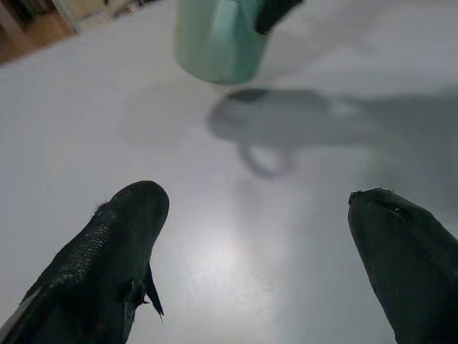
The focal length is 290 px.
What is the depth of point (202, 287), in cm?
18.5
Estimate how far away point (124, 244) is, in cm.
7.0
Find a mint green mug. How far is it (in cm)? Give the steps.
Position in the image: (220, 48)
Endpoints: (175, 41), (267, 41)
Apparent size = 267 - 175 = 92 px
Real size: about 7.2 cm
Distance = focal length * real size / apparent size = 290 * 7.2 / 92 = 22.7 cm
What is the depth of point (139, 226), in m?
0.08
